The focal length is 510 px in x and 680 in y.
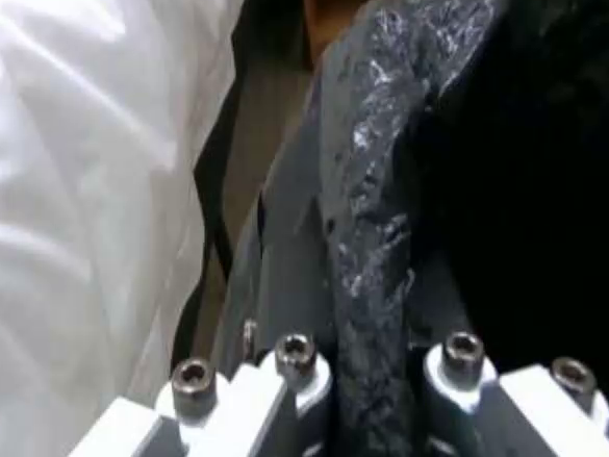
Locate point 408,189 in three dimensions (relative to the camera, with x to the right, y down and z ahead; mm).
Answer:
(21, -6, 105)

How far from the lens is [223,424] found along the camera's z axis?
0.076 metres

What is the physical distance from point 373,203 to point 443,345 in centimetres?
2.4

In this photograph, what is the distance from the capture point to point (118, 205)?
1.051 feet

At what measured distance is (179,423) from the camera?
8.5cm

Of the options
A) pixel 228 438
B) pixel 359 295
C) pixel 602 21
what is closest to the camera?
pixel 228 438

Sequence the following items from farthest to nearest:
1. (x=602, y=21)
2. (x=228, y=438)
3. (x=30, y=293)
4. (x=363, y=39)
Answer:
1. (x=30, y=293)
2. (x=602, y=21)
3. (x=363, y=39)
4. (x=228, y=438)

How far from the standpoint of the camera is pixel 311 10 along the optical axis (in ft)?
4.338

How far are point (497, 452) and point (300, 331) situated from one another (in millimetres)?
37

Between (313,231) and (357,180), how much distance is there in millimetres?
17

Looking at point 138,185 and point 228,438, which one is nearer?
point 228,438

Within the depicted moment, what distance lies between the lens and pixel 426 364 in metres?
0.090

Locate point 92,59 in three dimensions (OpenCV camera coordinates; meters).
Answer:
(-0.134, -0.080, 0.317)

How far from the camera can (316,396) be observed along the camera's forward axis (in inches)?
3.44

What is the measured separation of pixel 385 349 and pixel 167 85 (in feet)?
1.110

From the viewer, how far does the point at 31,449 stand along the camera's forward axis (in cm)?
23.4

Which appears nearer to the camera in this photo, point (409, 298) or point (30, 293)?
point (409, 298)

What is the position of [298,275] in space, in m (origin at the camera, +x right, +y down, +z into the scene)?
(-0.001, 0.007, 0.107)

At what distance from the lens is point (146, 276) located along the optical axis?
345 mm

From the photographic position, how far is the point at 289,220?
120mm

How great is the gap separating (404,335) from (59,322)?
22.4 centimetres

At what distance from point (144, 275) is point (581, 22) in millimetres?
281

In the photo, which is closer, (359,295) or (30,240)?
(359,295)
